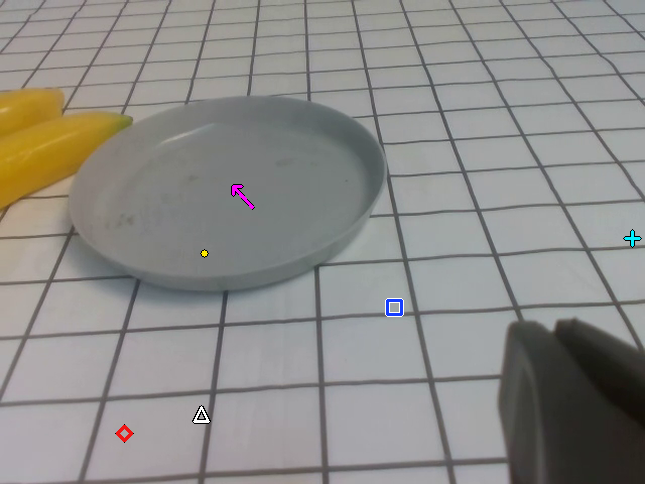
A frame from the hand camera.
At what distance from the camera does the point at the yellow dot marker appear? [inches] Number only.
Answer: 13.5
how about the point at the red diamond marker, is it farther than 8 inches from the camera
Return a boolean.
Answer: true
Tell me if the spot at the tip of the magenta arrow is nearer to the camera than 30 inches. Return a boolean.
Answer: true
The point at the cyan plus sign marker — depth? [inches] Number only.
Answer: 13.3
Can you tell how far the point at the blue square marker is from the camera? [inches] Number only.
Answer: 12.1
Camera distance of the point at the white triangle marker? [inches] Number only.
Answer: 10.5
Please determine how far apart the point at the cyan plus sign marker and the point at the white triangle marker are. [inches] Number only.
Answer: 9.7
